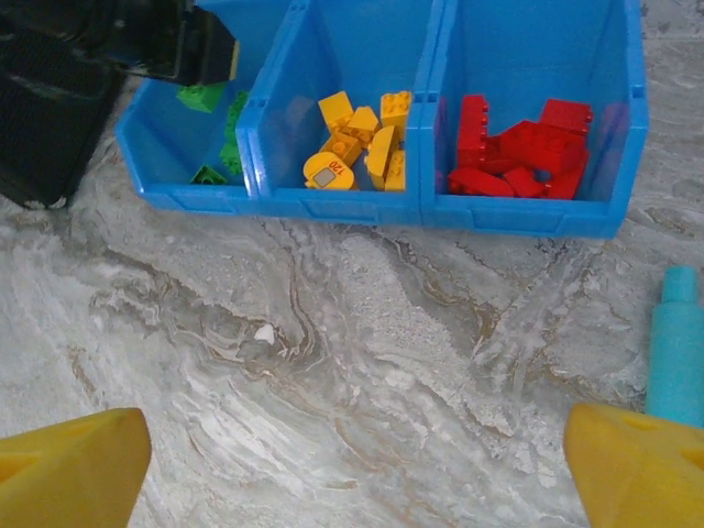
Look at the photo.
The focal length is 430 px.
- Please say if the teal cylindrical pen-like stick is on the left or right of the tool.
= right
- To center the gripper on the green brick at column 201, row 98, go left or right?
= left
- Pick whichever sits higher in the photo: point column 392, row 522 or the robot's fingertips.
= the robot's fingertips
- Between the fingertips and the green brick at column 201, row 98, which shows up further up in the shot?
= the green brick at column 201, row 98
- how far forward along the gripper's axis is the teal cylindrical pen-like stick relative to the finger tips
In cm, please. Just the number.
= 15.0
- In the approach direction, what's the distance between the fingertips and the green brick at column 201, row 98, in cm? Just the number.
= 37.5
